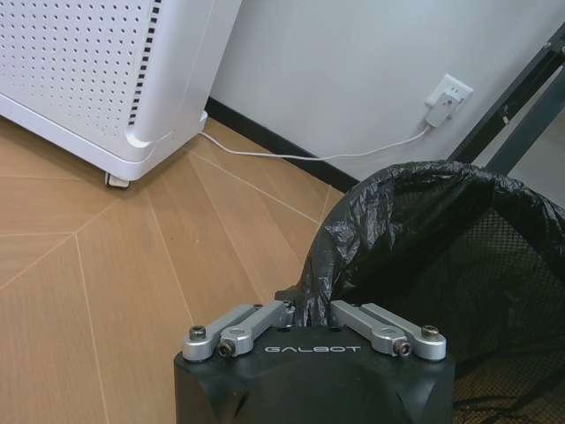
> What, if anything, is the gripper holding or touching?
The gripper's fingers appear to be pinching the edge of a black plastic bag.
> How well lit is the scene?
Evenly and fairly brightly lit
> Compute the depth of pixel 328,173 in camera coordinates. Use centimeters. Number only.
106.2
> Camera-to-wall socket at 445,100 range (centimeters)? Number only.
88.1
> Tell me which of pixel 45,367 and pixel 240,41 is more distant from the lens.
pixel 240,41
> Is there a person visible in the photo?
No, nobody is visible.
